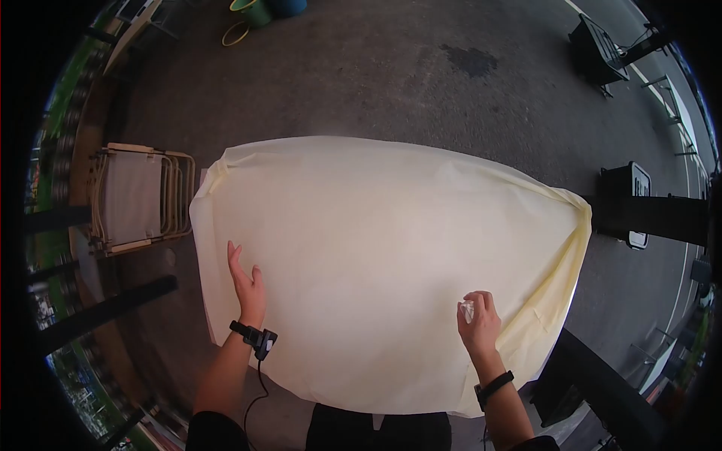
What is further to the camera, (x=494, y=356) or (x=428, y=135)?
(x=428, y=135)

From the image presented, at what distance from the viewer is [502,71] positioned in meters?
0.959

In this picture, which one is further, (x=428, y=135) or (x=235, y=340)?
(x=428, y=135)

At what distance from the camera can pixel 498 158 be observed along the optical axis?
1012mm

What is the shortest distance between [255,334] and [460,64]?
4.770 ft

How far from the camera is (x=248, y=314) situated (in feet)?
1.215

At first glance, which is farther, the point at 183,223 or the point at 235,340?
the point at 183,223

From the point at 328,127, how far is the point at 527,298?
109.0cm

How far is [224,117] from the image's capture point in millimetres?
1064

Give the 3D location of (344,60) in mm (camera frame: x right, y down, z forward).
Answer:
(-168, -916, 987)

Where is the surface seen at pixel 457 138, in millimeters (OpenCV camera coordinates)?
(404, -453, 1020)

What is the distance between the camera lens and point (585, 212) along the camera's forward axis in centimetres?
45.0

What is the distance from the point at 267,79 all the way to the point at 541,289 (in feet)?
5.317

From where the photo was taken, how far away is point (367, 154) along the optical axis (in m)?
0.440

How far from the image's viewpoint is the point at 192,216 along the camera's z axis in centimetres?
53.5

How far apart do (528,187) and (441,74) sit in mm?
893

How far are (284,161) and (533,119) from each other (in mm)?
1312

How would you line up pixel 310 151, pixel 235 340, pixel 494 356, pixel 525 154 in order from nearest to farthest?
1. pixel 235 340
2. pixel 494 356
3. pixel 310 151
4. pixel 525 154

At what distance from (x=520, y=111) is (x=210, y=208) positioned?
149.6 cm

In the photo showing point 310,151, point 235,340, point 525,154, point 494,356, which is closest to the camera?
point 235,340

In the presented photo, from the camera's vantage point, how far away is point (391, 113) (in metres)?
1.023

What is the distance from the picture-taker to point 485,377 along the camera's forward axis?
34.3 centimetres

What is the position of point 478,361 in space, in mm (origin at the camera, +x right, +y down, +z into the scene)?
(199, 251, 360)
